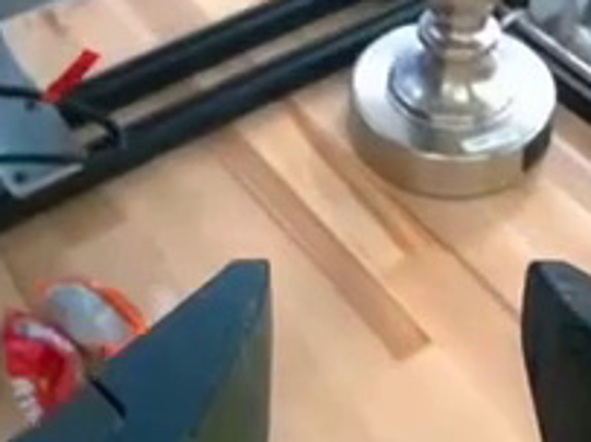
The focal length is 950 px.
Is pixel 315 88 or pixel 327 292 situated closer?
pixel 327 292

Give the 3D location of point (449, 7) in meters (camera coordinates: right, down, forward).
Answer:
(0.087, -0.120, 0.518)

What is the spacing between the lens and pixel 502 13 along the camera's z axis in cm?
64.4

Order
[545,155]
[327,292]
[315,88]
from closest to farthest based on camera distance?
[327,292]
[545,155]
[315,88]

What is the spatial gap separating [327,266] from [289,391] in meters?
0.081

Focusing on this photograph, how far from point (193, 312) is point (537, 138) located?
19.37 inches

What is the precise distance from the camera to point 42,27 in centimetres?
68.3

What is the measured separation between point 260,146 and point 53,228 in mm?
135

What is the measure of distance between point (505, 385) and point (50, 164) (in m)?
0.286

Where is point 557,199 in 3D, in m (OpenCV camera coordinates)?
(0.157, -0.014, 0.561)

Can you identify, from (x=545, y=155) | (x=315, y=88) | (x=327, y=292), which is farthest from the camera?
(x=315, y=88)

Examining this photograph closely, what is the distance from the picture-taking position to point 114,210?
57.0 centimetres

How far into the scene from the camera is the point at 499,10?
0.647m

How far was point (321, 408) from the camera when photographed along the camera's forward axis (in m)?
0.480

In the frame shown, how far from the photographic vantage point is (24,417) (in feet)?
1.581

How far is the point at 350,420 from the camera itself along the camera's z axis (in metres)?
0.475

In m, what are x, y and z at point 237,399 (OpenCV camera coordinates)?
(-0.005, 0.015, 0.080)

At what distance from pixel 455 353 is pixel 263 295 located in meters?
0.412

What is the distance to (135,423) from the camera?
6.9 cm

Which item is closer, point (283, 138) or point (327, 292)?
point (327, 292)

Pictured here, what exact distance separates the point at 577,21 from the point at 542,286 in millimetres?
577

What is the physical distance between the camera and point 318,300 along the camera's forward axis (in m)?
0.522
